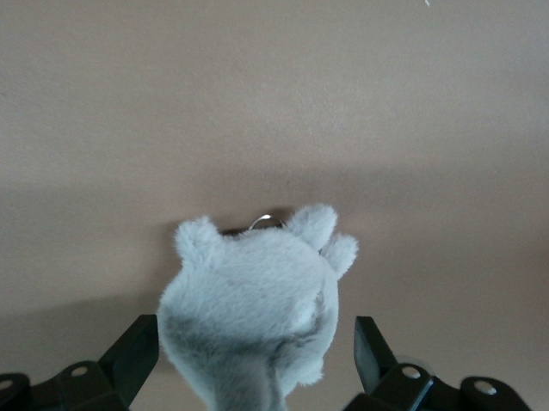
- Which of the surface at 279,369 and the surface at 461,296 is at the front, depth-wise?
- the surface at 279,369
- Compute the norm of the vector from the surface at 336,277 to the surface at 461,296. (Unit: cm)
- approx. 13.2 centimeters
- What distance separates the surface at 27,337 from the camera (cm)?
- approx. 17.1 centimeters
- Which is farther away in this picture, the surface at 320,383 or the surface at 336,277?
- the surface at 320,383
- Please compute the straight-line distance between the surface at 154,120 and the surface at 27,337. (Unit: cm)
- approx. 13.0 centimeters
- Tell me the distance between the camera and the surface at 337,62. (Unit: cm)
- approx. 19.9 centimeters
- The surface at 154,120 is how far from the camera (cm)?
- approx. 17.5 centimeters
